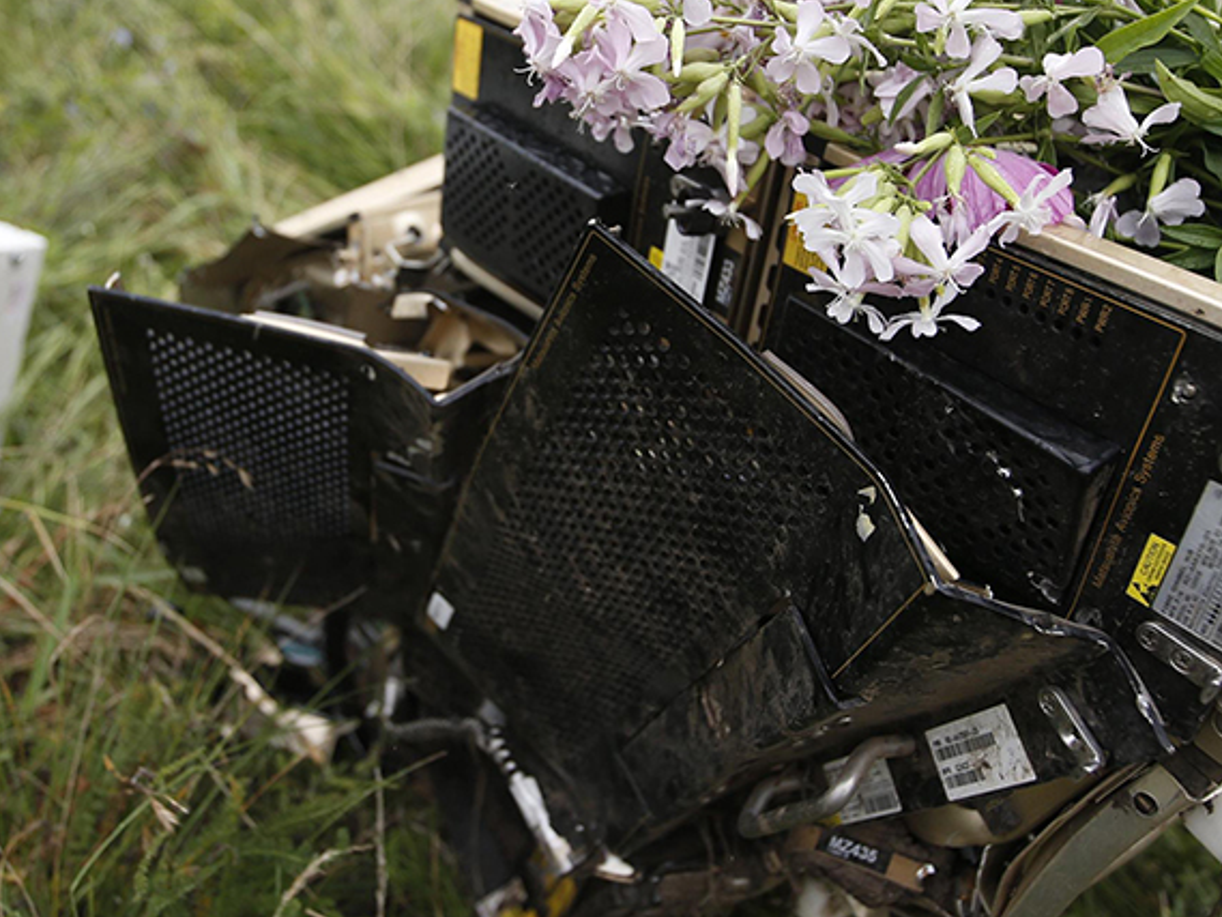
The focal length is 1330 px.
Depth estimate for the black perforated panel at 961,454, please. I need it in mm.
I'd say 535mm.
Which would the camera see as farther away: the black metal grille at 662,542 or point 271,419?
Point 271,419 is further away.
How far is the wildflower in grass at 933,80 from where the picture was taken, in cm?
It's 52.6cm away.
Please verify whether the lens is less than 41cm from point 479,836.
no
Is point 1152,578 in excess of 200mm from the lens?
yes
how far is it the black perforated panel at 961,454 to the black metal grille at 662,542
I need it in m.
Close to 0.136m.
